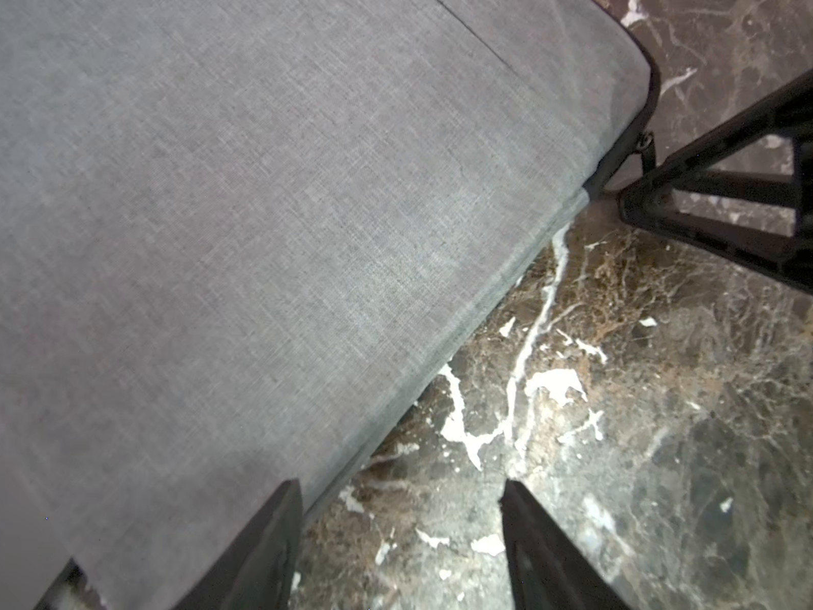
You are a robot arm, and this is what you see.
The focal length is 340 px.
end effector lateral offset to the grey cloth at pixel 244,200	Left: 6.1 cm.
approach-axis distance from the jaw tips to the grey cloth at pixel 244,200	7.2 cm.
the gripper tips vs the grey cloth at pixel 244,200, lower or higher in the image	Lower.
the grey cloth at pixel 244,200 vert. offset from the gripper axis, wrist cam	Up: 6.2 cm.
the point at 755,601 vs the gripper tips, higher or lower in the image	Lower.
